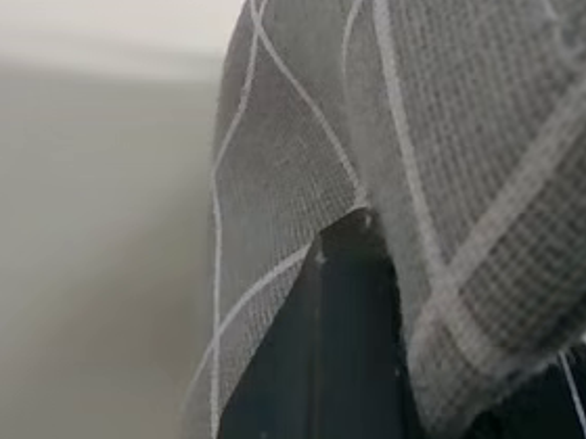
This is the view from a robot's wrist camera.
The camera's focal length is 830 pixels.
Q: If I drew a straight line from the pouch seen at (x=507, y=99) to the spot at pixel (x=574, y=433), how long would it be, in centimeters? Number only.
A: 2.6
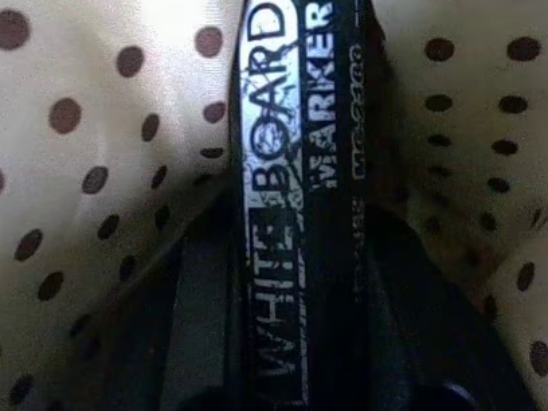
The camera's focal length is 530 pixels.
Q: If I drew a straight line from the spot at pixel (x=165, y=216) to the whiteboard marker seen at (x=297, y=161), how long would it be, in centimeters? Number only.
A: 2.7
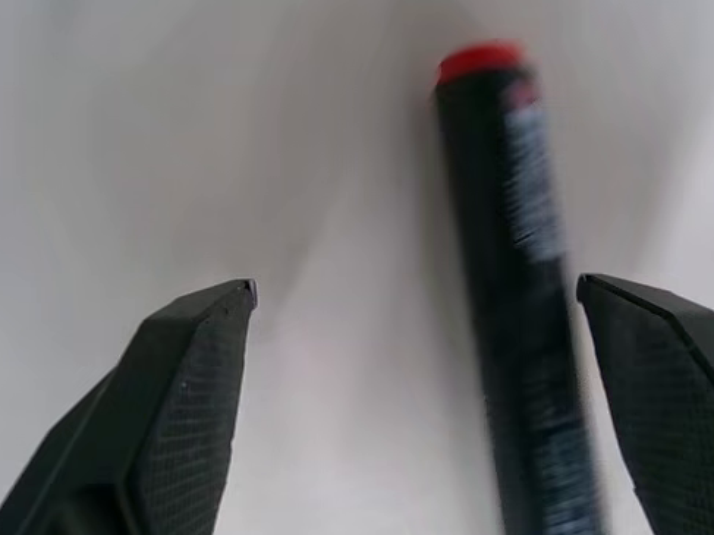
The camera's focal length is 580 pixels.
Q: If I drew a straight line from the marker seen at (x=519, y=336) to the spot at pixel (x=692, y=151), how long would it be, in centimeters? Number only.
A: 5.3
